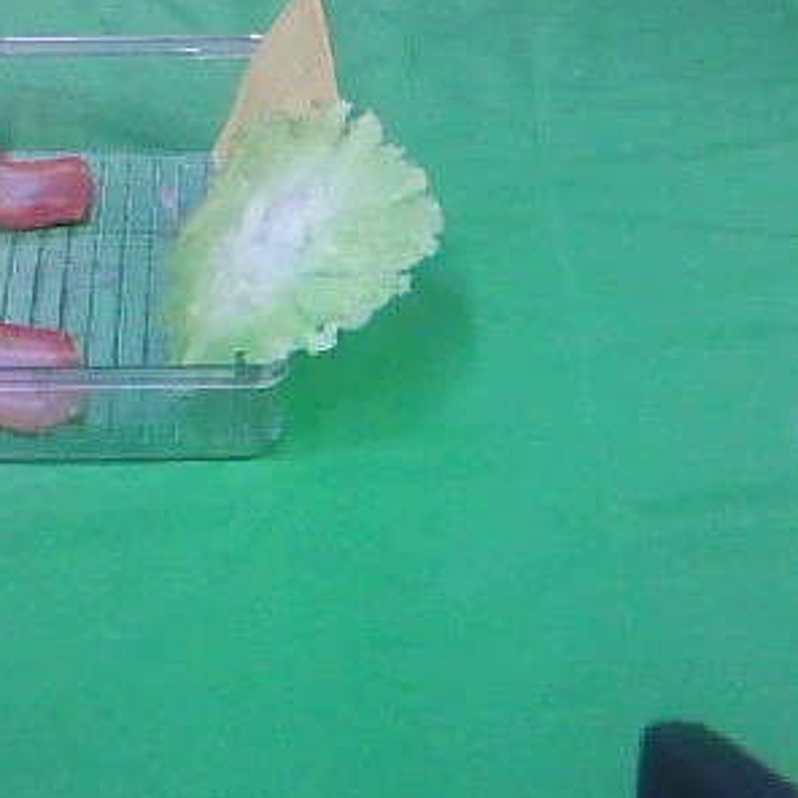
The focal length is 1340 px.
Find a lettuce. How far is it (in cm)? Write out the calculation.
Location: (316, 219)
Opposite edges: (171, 348), (396, 147)
Size in pixels = √((396 − 171)² + (348 − 147)²) = 302 px
Real size ≈ 10.2 cm
Distance = focal length × real size / size in pixels = 1340 × 10.2 / 302 = 45.3 cm
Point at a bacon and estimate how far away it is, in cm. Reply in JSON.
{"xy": [9, 192], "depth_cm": 53.2}
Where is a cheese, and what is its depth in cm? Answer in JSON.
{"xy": [292, 74], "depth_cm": 49.5}
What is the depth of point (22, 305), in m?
0.51
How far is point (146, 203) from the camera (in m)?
0.55
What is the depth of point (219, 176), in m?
0.49
